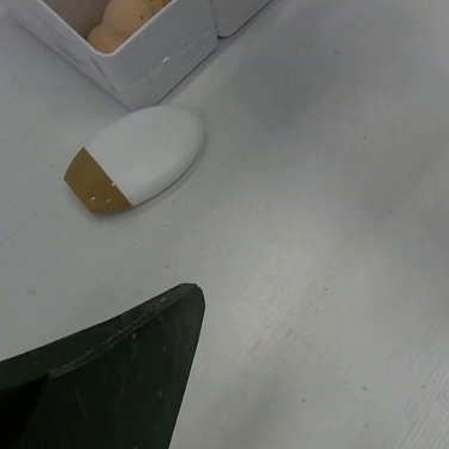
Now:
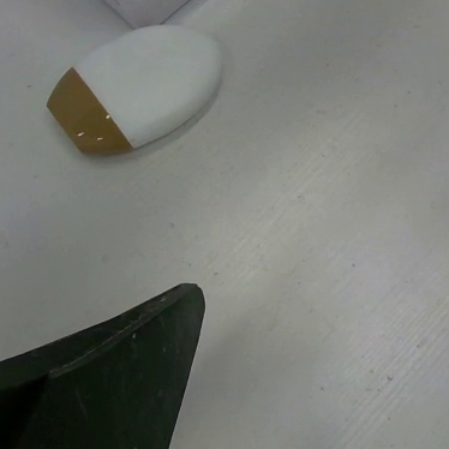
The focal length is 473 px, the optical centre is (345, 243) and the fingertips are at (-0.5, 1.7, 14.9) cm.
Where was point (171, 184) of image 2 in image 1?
[166, 233]
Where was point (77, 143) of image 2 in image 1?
[89, 207]
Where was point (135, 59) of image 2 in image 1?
[132, 135]
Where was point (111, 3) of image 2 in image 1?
[112, 93]
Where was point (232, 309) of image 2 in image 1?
[219, 335]
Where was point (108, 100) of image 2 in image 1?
[112, 170]
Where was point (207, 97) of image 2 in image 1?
[192, 160]
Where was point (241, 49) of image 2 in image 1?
[220, 119]
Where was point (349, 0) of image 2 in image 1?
[309, 69]
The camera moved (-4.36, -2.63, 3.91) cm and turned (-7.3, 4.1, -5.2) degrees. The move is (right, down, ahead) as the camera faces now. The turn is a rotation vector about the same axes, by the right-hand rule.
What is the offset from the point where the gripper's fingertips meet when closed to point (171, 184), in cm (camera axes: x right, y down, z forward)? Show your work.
Match in image 1: (166, 233)
Lens distortion: small
Without the rotation = (166, 233) rotated by (7.3, -4.1, 5.2) degrees = (128, 152)
Shift in x = 128 - 171 = -43 px
Pixels from centre = 128 - 345 = -217 px
Depth = (focal length × move right - pixels from centre × move ahead) / shift = (473 × (-4.36) - (-217) × 3.91) / (-43) = (-2062.28 - (-848.47)) / (-43) = -1213.81 / (-43) = 28.2 cm
Right of the camera = (x - centre x) × depth / focal length = (171 - 345) × 28.2 / 473 = -10.4 cm
Down from the camera = (y - centre y) × depth / focal length = (184 - 243) × 28.2 / 473 = -3.5 cm
Offset = (right, down, depth) - fingertips = (-10.4, -3.5, 28.2) - (-0.5, 1.7, 14.9) = (-9.9, -5.2, 13.3) cm
Would the fingertips close on that exact spot? no
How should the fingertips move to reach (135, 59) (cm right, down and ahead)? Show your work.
Match in image 1: (132, 135)
Lens distortion: small
Without the rotation = (132, 135) rotated by (7.3, -4.1, 5.2) degrees = (94, 42)
Shift in x = 94 - 135 = -41 px
Pixels from centre = 94 - 345 = -251 px
Depth = (focal length × move right - pixels from centre × move ahead) / shift = (473 × (-4.36) - (-251) × 3.91) / (-41) = (-2062.28 - (-981.41)) / (-41) = -1080.87 / (-41) = 26.4 cm
Right of the camera ≈ -11.8 cm
Down from the camera ≈ -10.4 cm
Offset = (right, down, depth) - fingertips = (-11.8, -10.4, 26.4) - (-0.5, 1.7, 14.9) = (-11.3, -12.1, 11.5) cm
Would the fingertips close on that exact spot? no
